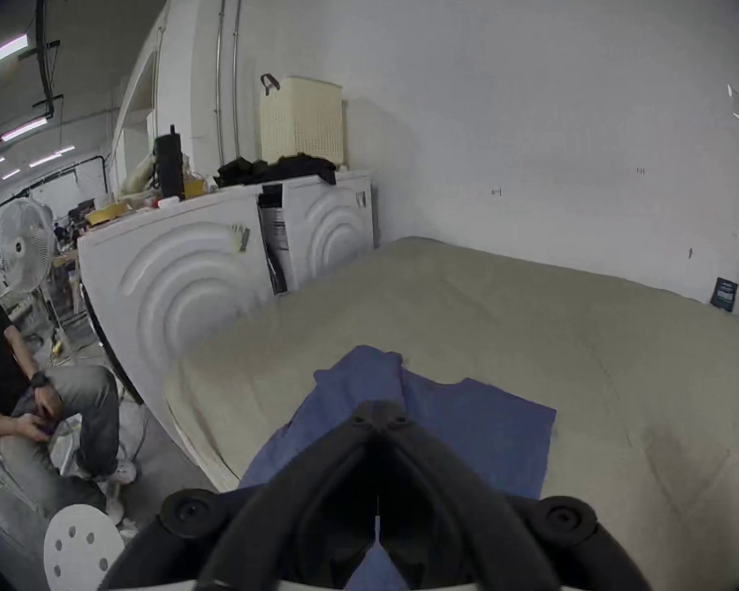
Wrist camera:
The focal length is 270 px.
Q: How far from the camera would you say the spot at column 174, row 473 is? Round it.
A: 86 centimetres
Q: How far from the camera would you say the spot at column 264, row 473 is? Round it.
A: 32 centimetres
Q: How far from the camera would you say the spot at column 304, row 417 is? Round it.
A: 38 centimetres
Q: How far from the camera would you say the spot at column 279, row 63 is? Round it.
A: 136 centimetres
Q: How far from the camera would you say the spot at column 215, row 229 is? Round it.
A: 67 centimetres
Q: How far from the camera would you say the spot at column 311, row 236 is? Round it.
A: 99 centimetres
